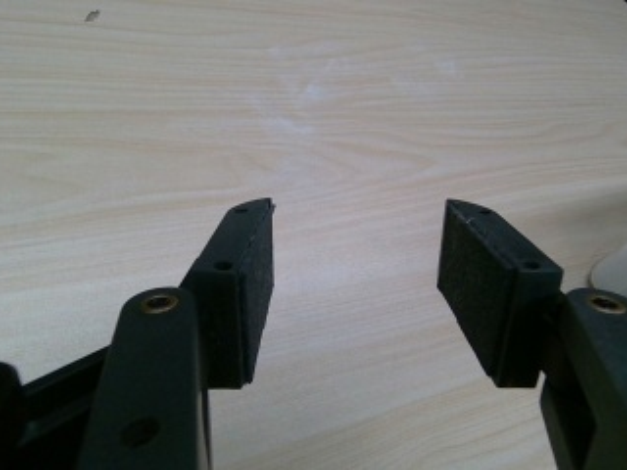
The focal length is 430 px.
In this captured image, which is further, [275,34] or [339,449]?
[275,34]

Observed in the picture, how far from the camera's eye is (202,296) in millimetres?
80

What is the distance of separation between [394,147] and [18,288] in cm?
20.9

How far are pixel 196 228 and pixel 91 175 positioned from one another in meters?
0.057

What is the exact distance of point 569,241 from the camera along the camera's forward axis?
259mm

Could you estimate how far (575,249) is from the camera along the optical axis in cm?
25.6

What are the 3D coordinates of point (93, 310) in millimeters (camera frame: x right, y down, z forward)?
(-86, 30, 169)

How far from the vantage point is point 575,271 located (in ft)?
0.803

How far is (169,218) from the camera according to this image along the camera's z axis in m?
0.202

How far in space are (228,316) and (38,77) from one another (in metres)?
0.226

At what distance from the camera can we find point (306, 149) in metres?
0.250

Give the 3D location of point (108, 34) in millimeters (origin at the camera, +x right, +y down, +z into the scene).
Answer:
(-128, -125, 270)

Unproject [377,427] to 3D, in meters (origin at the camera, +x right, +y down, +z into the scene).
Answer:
(0.025, 0.077, 0.168)

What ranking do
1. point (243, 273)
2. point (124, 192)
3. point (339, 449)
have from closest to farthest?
point (243, 273), point (339, 449), point (124, 192)

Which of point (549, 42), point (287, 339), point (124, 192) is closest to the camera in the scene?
point (287, 339)

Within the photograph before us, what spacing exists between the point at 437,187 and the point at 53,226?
0.666 feet

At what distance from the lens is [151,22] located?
287 mm

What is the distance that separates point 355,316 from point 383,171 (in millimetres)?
99

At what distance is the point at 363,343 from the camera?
0.187 meters

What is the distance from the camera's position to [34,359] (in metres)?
0.155

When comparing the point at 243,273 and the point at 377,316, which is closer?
the point at 243,273

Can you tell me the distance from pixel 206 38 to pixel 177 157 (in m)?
0.116

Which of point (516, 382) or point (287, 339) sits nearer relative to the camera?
point (516, 382)
